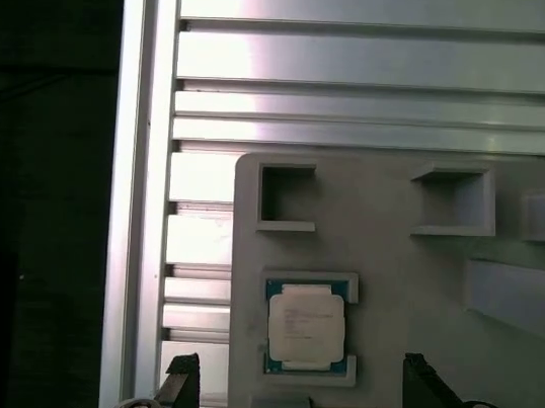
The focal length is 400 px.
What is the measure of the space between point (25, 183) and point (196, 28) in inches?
41.79

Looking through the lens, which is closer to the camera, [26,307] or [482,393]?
[482,393]

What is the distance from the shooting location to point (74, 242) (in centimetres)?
110.0

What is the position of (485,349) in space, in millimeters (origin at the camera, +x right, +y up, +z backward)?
(129, -88, -240)

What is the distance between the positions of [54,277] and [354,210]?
1086 mm

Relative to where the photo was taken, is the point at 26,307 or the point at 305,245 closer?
the point at 305,245

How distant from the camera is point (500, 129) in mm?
253

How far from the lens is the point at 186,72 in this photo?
0.859 ft

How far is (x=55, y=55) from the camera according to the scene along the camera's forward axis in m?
1.125

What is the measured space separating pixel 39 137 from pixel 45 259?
0.341 meters

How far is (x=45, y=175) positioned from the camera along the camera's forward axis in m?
1.114

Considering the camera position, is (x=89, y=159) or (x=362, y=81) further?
(x=89, y=159)

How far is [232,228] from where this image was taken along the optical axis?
0.255 m

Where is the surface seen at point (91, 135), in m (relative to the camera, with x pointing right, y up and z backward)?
(-0.501, 0.191, -1.114)

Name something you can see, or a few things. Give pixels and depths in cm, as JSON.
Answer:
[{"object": "cpu", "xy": [305, 326], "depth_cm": 22.8}]

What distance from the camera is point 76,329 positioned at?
1.085 meters

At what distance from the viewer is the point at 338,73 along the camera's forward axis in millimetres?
258
